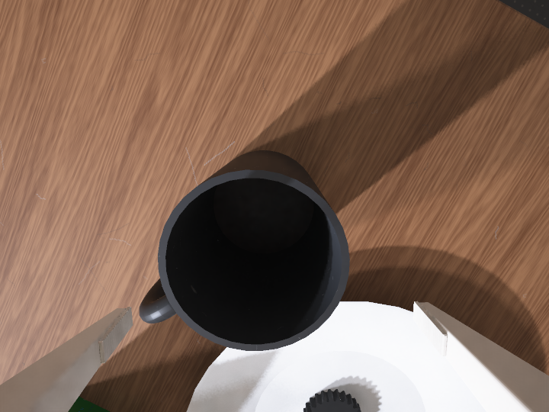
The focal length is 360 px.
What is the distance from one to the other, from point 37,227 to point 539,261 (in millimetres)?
352

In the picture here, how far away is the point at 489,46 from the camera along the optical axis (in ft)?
0.742

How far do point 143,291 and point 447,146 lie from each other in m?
0.233

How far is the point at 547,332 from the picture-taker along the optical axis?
26.8cm

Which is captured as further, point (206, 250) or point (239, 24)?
point (239, 24)

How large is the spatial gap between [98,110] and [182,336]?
16.9cm

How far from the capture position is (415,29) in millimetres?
224

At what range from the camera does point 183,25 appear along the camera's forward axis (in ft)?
0.738

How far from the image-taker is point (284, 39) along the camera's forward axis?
0.742 ft

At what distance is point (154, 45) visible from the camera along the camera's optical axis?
227 mm

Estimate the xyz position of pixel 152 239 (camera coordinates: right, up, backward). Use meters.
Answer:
(-0.086, -0.024, -0.254)

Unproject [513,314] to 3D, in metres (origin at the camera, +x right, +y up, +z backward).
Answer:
(0.174, -0.079, -0.265)

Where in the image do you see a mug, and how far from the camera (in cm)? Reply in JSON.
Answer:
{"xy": [251, 256], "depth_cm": 24.3}

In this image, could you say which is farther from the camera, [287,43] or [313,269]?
[287,43]

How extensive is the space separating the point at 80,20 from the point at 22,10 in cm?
3.6

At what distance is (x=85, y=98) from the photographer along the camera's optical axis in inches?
9.23

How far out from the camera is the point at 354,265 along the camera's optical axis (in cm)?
25.8
